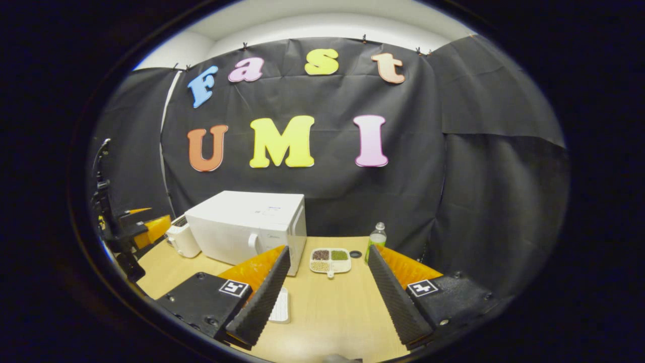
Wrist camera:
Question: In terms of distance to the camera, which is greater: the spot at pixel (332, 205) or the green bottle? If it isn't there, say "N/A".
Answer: The spot at pixel (332, 205).

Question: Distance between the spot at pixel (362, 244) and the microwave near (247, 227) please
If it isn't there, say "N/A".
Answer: 21.0 inches.

